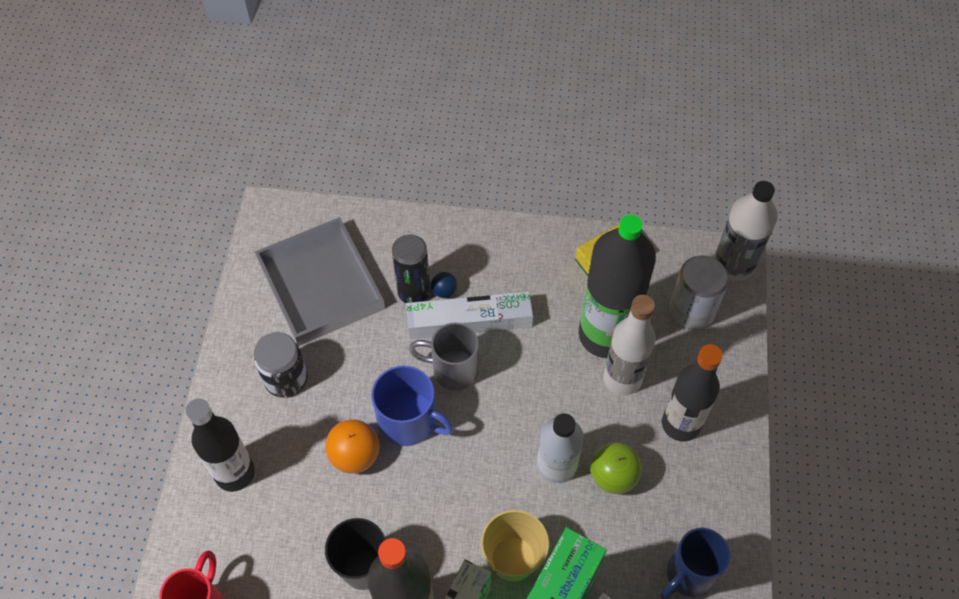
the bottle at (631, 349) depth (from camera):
1.5 m
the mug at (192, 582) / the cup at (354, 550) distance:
0.2 m
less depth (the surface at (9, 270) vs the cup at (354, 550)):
The cup at (354, 550)
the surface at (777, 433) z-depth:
2.5 m
